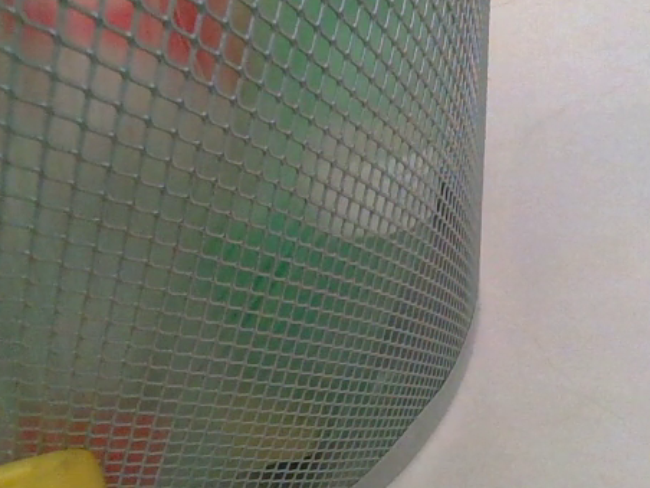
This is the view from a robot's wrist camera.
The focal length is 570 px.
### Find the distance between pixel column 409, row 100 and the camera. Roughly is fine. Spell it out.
twelve centimetres

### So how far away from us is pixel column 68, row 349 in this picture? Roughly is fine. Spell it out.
ten centimetres

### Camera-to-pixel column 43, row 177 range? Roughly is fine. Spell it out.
eight centimetres

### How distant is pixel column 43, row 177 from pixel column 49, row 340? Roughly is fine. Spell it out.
three centimetres

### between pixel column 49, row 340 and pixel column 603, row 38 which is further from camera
pixel column 603, row 38

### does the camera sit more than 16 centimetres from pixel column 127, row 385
no

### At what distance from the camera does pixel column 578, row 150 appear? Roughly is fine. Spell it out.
twenty-five centimetres

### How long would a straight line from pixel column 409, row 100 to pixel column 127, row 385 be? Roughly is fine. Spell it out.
eight centimetres

